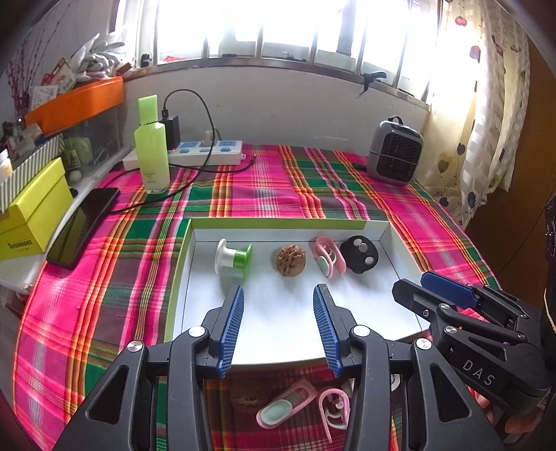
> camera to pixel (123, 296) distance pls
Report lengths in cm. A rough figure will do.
Depth: 17 cm.
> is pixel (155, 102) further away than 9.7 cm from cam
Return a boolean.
true
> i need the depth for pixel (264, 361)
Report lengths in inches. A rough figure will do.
The depth is 6 in.
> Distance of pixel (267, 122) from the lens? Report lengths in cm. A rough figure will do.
52 cm or so.
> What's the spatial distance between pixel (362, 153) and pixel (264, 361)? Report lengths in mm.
Roughly 651 mm.
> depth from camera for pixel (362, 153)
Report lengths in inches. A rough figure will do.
About 24 in.
